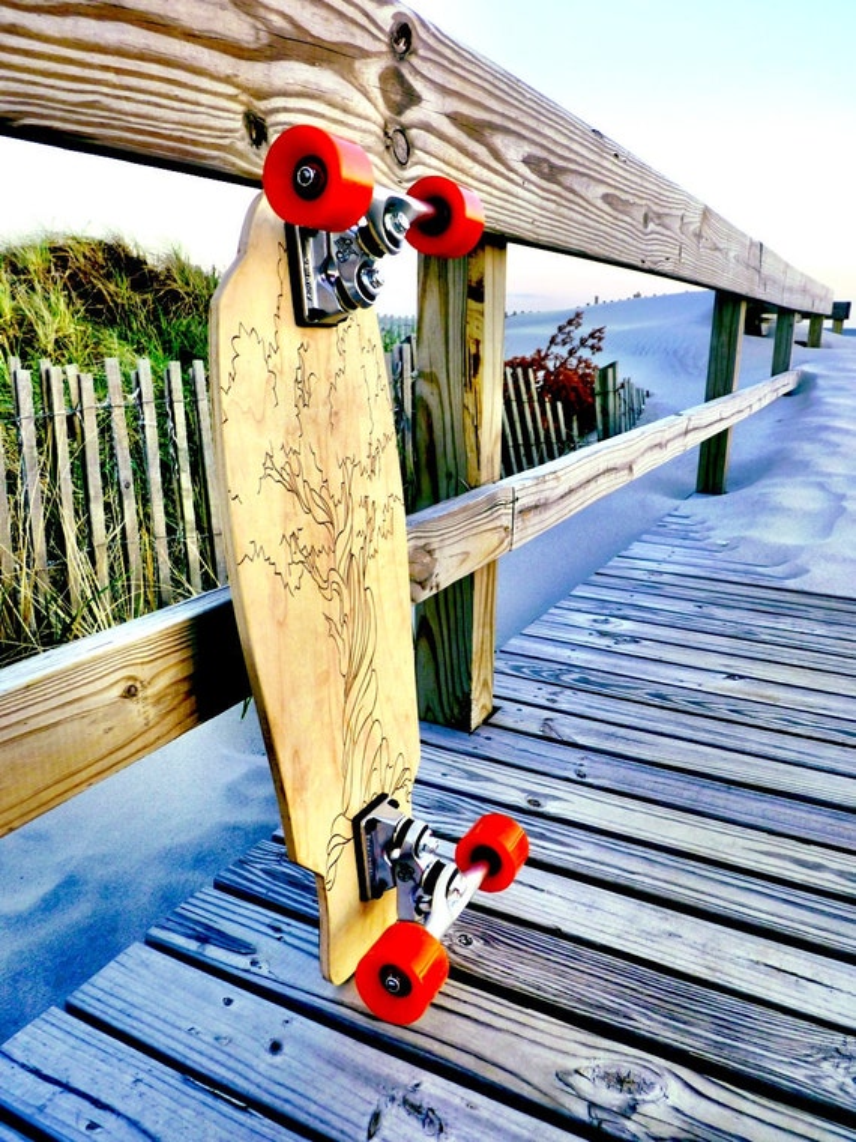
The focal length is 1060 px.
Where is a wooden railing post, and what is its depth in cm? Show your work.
Position in the image: (458, 469)
Opposite edges: (454, 722), (463, 262)
Size in the image = sqrt((463 - 454)^2 + (722 - 262)^2) = 460 px
Real size: about 63.7 cm
Distance from the camera = focal length * real size / size in the image = 1060 * 63.7 / 460 = 146.8 cm
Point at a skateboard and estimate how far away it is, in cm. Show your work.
Position in the image: (337, 558)
Opposite edges: (301, 125), (391, 1021)
Size in the image = sqrt((391 - 301)^2 + (1021 - 125)^2) = 901 px
Real size: about 84.9 cm
Distance from the camera = focal length * real size / size in the image = 1060 * 84.9 / 901 = 99.9 cm
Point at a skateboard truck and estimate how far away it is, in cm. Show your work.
Position in the image: (424, 899)
Opposite edges: (379, 1013), (487, 815)
Size in the image = sqrt((487 - 379)^2 + (1013 - 815)^2) = 226 px
Real size: about 22.5 cm
Distance from the camera = focal length * real size / size in the image = 1060 * 22.5 / 226 = 105.5 cm
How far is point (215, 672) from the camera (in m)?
1.026
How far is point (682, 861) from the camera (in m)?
1.310
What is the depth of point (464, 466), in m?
1.467
